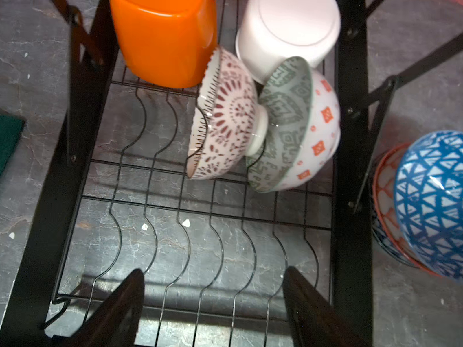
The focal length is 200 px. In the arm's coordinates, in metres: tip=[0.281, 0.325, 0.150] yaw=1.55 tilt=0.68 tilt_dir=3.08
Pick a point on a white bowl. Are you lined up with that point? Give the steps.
White bowl: pixel (287, 28)
Where the gripper would land if lowered straight down: (206, 240)
Error right in the picture ~ 0.080 m
Error up in the picture ~ 0.199 m
Picture right, in the arm's axes = (cos(yaw), sin(yaw)) = (cos(1.55), sin(1.55)) = (0.021, 1.000)
Picture up, in the arm's axes = (-sin(yaw), cos(yaw)) = (-1.000, 0.021)
Move = error right * picture right + error up * picture up = 0.080 * (0.021, 1.000) + 0.199 * (-1.000, 0.021) = (-0.197, 0.084) m
Target = tip + move = (0.281, 0.325) + (-0.197, 0.084) = (0.084, 0.409) m
Length of the move = sqrt((-0.197)**2 + 0.084**2) = 0.214 m
Lined up (within 0.02 m)? 0.214 >= 0.02, so no
